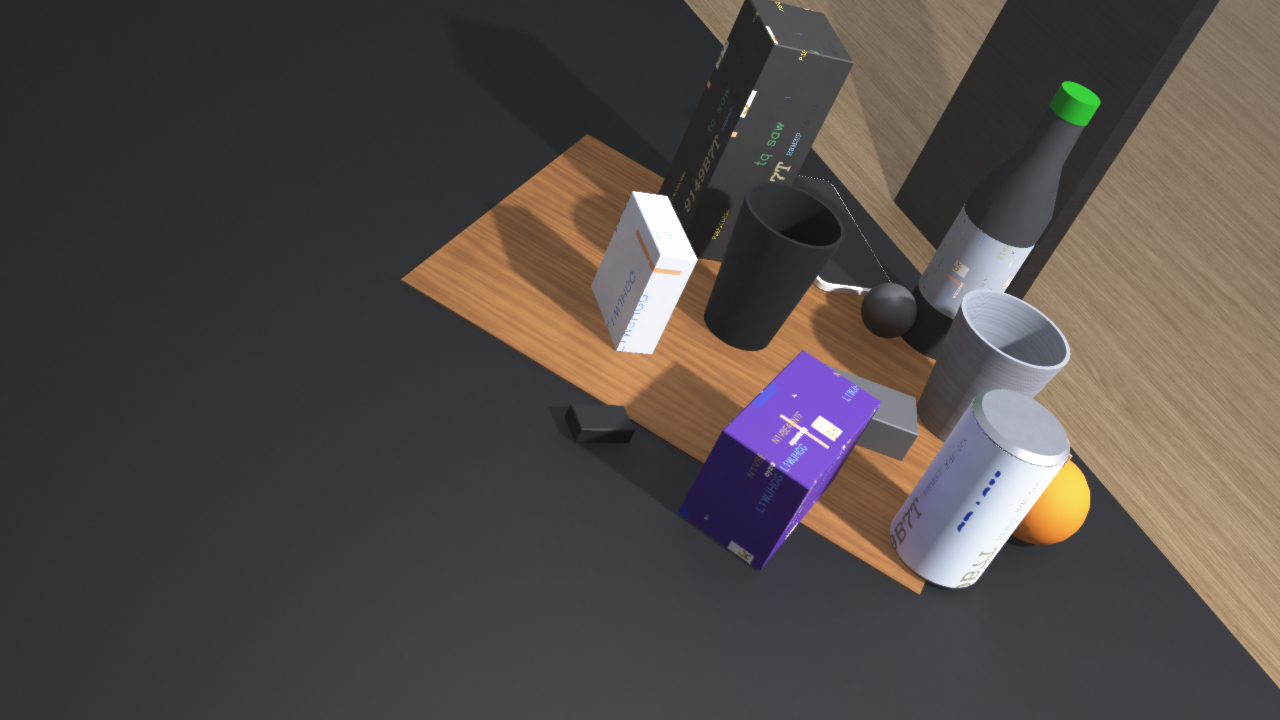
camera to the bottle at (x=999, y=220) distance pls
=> 1.090m.
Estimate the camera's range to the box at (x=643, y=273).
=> 0.996m from the camera.
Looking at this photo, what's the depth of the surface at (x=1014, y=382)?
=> Estimated at 1.033m.
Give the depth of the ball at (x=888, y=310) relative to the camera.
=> Close to 1.133m.
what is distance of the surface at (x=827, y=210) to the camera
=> Close to 1.063m.
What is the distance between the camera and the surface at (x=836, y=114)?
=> I'd estimate 2.955m.
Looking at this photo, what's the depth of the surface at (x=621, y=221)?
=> The surface at (x=621, y=221) sits about 1.034m away.
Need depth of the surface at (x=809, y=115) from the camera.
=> Approximately 1.083m.
